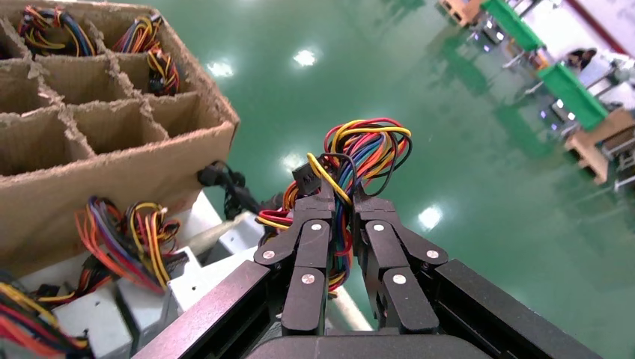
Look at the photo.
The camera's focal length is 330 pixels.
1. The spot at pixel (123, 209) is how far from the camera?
Approximately 46.2 centimetres.
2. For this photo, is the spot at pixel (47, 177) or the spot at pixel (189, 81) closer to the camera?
The spot at pixel (47, 177).
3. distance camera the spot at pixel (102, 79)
Approximately 48.2 centimetres.
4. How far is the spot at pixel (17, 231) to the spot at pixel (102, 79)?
Approximately 23.9 centimetres.
